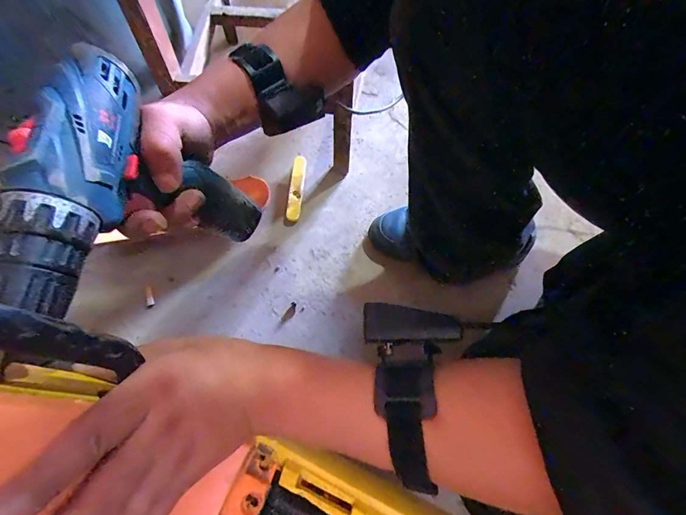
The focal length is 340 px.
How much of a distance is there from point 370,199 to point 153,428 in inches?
22.23

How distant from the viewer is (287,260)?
62.3cm

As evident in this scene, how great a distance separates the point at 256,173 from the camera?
2.191 feet

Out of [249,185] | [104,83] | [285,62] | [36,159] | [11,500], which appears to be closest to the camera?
[11,500]

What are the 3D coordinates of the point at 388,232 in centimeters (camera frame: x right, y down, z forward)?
(7.8, -4.2, 59.1)

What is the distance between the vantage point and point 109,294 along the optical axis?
57.0 centimetres

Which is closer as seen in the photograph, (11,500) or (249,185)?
(11,500)

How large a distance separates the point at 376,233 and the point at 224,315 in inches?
11.57

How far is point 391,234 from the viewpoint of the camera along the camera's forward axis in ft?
1.926

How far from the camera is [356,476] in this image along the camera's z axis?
0.255m

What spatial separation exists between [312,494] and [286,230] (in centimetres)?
46.9

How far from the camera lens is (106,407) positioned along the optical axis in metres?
0.171

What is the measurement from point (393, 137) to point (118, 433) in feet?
2.336

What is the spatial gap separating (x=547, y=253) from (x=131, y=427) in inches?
27.95

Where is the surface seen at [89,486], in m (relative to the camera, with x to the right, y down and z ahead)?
(-0.118, 0.106, 0.160)

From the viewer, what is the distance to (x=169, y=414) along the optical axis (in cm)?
18.9

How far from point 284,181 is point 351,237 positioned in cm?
18.9

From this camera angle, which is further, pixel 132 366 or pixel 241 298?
pixel 241 298

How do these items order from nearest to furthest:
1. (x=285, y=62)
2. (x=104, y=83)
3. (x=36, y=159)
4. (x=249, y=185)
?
(x=36, y=159)
(x=104, y=83)
(x=285, y=62)
(x=249, y=185)

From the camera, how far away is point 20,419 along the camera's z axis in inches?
5.91

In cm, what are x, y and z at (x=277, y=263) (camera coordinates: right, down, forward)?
(-11.8, 1.0, 62.1)

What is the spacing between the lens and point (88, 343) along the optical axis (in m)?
0.177

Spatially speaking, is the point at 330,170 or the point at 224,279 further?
the point at 330,170
